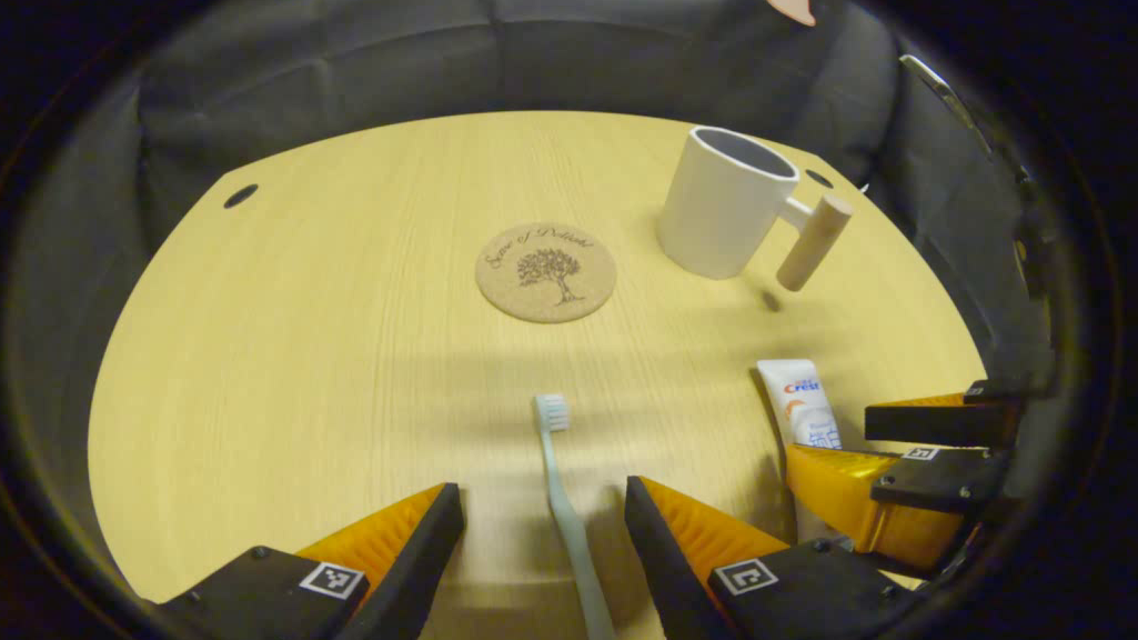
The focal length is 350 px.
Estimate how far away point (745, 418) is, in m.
0.15
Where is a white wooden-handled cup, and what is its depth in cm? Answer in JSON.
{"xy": [735, 180], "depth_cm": 14.3}
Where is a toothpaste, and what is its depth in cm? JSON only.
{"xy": [789, 375], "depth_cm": 15.5}
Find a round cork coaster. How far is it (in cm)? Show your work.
Position in the image: (543, 263)
Edges: (476, 272), (615, 272)
Span in pixels = 615 - 476 = 139 px
Physical span ≈ 8.0 cm
Distance from the camera = focal length × physical span / span in pixels = 350 × 8.0 / 139 = 20.1 cm
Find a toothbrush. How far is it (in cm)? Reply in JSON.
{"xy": [553, 410], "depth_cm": 15.5}
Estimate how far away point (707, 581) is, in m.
0.06
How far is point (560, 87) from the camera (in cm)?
43.5
